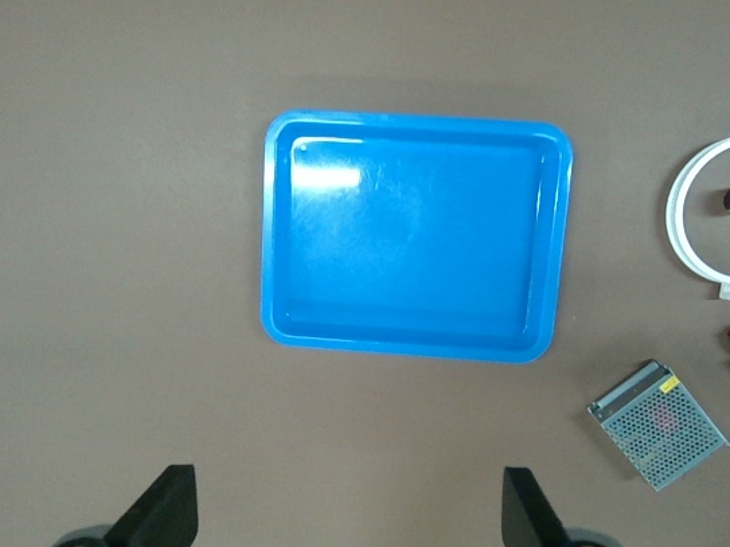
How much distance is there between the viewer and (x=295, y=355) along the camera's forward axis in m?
0.635

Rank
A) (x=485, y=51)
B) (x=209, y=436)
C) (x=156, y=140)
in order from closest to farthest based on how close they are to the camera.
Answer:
(x=485, y=51), (x=156, y=140), (x=209, y=436)

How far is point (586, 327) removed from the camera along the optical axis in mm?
602

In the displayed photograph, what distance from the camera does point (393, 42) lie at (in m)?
0.582

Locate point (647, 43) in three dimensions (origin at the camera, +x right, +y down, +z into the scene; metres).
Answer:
(0.304, -0.248, 0.560)

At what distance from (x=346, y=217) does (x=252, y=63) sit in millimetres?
200

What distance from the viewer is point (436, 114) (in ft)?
1.926

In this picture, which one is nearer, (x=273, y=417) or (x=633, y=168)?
(x=633, y=168)

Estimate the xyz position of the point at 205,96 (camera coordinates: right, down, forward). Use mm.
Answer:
(-181, -201, 606)

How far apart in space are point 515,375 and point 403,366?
135 millimetres

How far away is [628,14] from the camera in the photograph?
1.830 feet

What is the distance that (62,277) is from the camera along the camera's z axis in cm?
64.6

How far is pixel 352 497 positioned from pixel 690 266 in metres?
0.489

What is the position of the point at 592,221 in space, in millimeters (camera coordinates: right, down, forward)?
(259, -59, 587)

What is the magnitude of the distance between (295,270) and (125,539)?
1.676 ft

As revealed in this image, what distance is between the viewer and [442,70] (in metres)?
0.581

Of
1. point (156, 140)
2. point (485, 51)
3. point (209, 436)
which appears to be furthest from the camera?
point (209, 436)

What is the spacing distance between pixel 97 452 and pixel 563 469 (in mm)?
595

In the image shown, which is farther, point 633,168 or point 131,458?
point 131,458

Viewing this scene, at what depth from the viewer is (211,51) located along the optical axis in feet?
1.966

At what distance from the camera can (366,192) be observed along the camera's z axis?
60.3 centimetres

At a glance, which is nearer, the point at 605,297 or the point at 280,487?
the point at 605,297

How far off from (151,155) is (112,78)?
0.094 m
